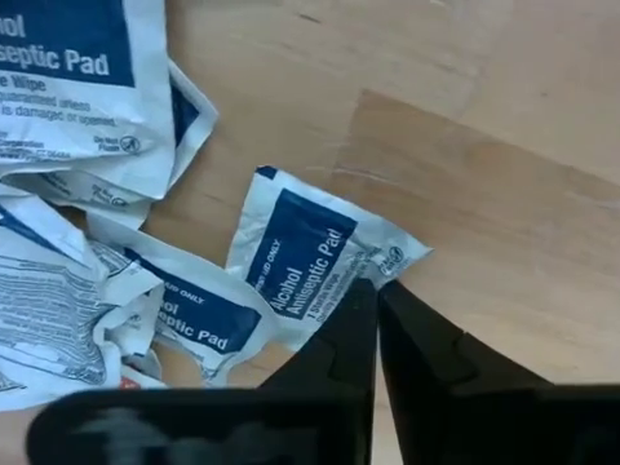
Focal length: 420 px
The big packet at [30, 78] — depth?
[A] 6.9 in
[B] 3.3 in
[B] 3.3 in
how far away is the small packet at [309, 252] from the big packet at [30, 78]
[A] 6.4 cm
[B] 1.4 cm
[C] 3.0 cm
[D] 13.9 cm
[A] 6.4 cm
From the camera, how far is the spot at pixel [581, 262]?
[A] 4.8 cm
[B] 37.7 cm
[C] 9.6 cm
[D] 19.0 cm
[C] 9.6 cm
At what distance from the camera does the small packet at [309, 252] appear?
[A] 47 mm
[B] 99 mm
[B] 99 mm
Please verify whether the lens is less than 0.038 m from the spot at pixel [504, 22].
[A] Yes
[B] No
[B] No
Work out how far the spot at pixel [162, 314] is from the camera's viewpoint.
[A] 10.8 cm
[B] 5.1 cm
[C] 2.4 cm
[A] 10.8 cm
